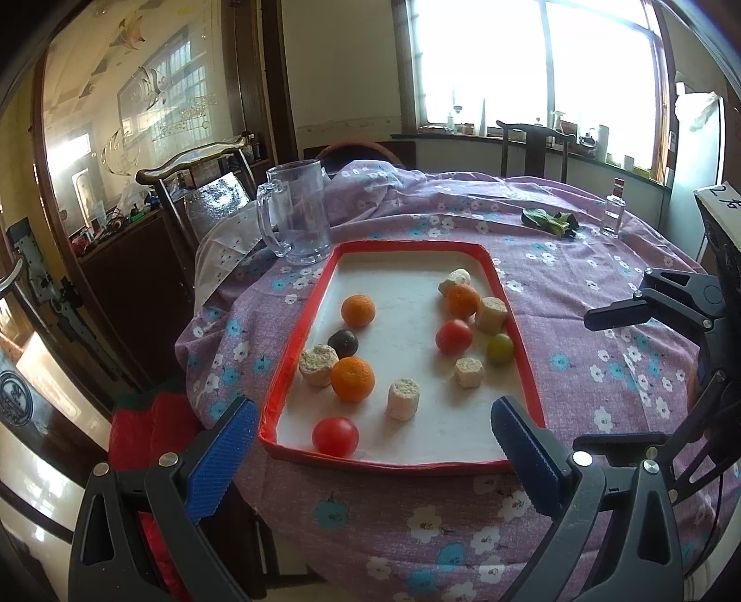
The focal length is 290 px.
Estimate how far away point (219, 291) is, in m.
0.401
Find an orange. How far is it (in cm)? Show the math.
Position in the image: (353, 381)
Opposite edges: (352, 356), (352, 401)
Size in the image = 401 − 356 = 45 px
Physical size ≈ 3.6 cm
Distance from the camera = focal length × physical size ÷ size in the image = 290 × 3.6 ÷ 45 = 23.2 cm
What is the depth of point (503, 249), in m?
0.422
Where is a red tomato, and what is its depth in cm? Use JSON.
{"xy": [335, 435], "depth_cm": 18.1}
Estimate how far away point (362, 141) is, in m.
1.606
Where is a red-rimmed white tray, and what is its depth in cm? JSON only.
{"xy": [448, 437], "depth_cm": 19.8}
